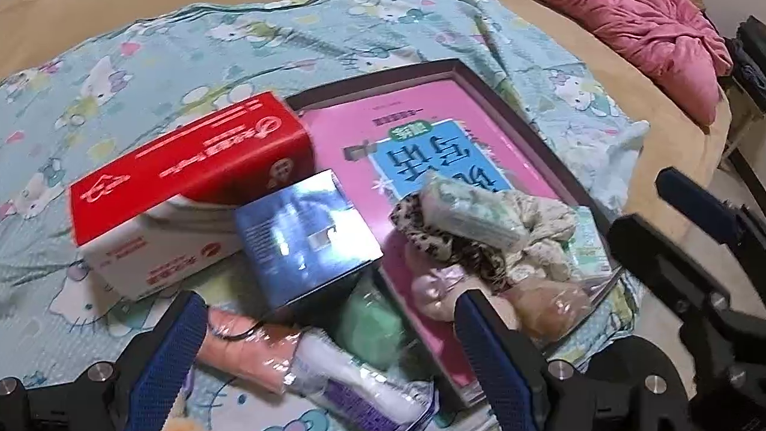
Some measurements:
If the photo is cropped starting at the lower edge, would the white-purple packet at column 367, row 400 be removed before the leopard-print scrunchie?
yes
Gust hitting the cream cloth at column 547, row 226 on its centre-facing side: would it move left or right in the photo?
right
Suppose the image is mirrored top-to-bottom; is the white-purple packet at column 367, row 400 then positioned higher in it than the leopard-print scrunchie?
yes
Would the cream cloth at column 547, row 226 appear on the left or right if this photo were shown unmirrored?
right
